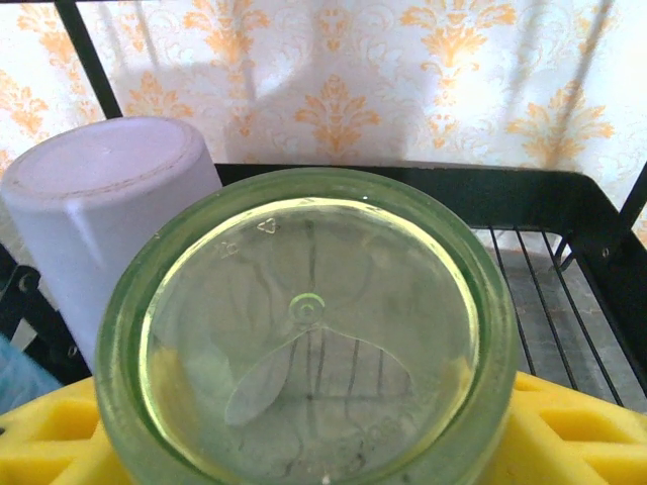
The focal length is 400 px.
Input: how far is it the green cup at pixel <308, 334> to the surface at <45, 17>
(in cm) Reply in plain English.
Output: Just about 34.2 cm.
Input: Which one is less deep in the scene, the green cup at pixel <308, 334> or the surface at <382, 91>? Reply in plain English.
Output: The green cup at pixel <308, 334> is closest.
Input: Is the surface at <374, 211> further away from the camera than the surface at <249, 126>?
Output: No.
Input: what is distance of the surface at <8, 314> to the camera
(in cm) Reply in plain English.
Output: Somewhere near 15.0 cm.
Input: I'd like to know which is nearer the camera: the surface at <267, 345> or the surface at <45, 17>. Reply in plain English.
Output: The surface at <267, 345> is nearer the lens.
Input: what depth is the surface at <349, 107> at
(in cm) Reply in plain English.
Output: Roughly 26.7 cm.
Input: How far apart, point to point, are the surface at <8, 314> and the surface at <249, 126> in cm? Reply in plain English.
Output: It comes to 19.5 cm.
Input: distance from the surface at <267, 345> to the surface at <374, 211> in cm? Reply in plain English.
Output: My estimate is 3.2 cm.
